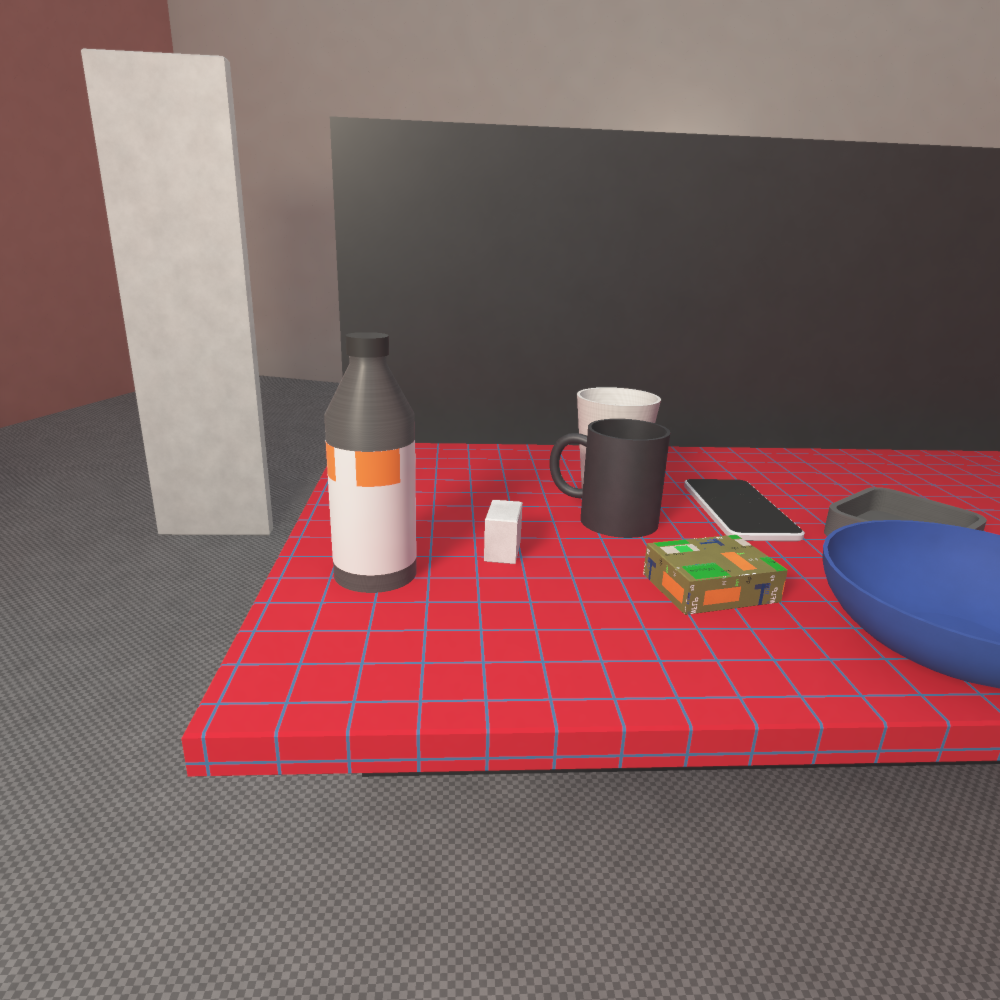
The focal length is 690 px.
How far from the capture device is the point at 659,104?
3354 millimetres

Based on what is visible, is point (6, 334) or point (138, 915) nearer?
point (138, 915)

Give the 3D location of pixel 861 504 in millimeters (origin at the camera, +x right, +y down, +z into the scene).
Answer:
(363, 5, 693)

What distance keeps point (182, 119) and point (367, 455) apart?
1.72 m

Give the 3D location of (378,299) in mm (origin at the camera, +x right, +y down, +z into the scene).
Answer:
(-165, -273, 939)

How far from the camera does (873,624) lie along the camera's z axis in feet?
1.43

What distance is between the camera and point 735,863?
3.579 ft

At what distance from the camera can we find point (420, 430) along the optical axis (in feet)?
3.31

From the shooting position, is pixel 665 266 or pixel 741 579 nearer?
pixel 741 579

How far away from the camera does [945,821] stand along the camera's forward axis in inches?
46.65

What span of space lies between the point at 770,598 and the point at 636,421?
0.22 meters

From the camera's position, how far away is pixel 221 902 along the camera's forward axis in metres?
1.00

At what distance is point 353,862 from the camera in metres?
1.07

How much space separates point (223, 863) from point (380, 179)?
1022 millimetres

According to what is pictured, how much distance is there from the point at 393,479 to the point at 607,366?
57.6 cm

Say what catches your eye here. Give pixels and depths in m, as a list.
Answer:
- bottle [371,472]: 0.488 m
- block [503,531]: 0.565 m

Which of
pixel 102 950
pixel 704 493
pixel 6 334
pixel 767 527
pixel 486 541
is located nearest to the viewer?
pixel 486 541

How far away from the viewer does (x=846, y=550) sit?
53.3 centimetres
